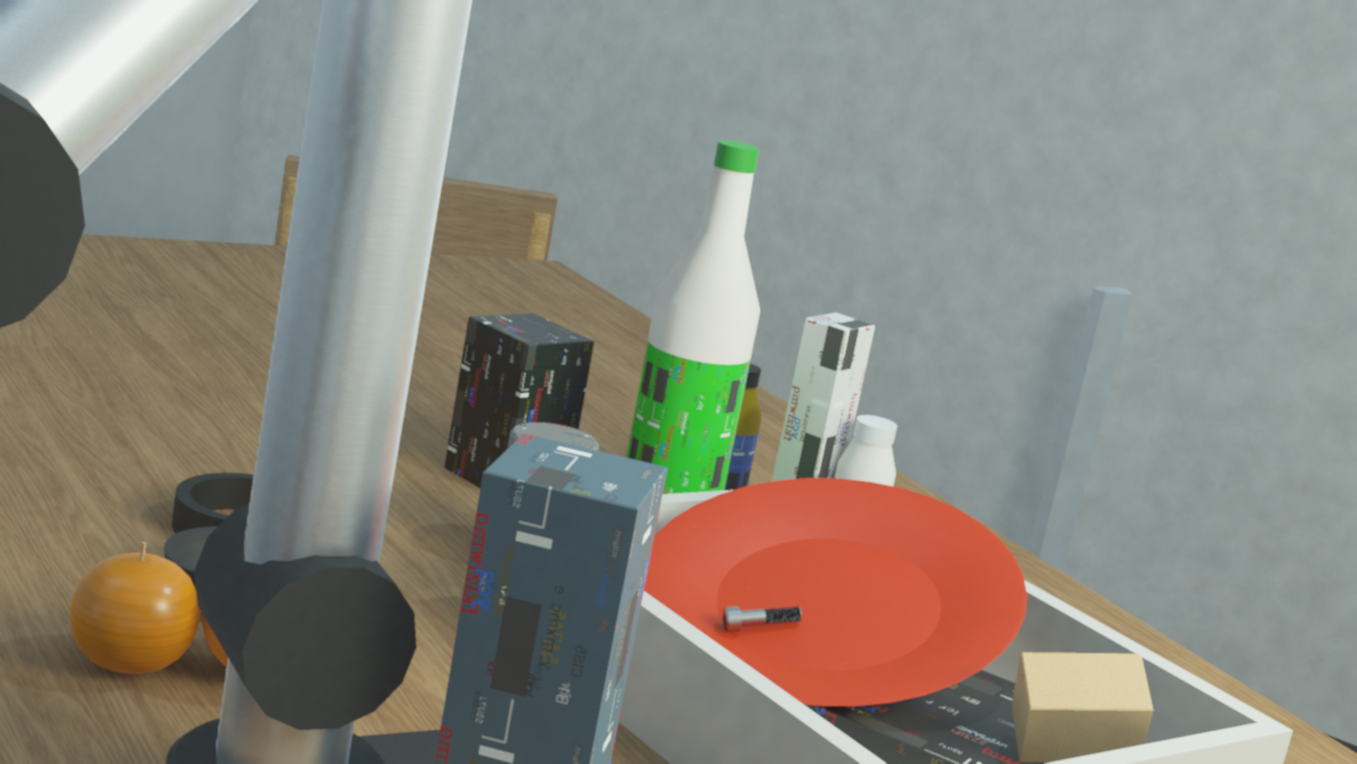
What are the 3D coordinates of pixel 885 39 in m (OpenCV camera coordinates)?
(0.434, -0.718, 4.163)

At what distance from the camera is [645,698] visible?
1.150m

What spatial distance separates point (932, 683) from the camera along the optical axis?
115.4 centimetres

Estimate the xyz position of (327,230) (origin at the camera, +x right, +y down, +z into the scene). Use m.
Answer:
(-0.155, -0.067, 0.878)

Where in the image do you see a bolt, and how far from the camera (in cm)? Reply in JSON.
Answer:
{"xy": [758, 617], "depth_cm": 121.7}

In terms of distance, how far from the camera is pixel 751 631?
1.220 metres

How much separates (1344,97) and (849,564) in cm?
271.1

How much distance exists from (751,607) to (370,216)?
46.3 centimetres

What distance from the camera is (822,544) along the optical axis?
130.3 cm

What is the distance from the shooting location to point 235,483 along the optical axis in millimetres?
1376

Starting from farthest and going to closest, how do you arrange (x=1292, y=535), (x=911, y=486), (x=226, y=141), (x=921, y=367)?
1. (x=226, y=141)
2. (x=921, y=367)
3. (x=1292, y=535)
4. (x=911, y=486)

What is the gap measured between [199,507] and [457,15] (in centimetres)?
54.9

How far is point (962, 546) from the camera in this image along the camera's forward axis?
128.3cm

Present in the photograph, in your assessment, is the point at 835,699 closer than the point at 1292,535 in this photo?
Yes

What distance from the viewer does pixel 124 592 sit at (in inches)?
42.68

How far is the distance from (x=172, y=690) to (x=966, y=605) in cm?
48.0

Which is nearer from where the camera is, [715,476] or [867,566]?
[867,566]

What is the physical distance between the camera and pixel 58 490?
135.7 cm
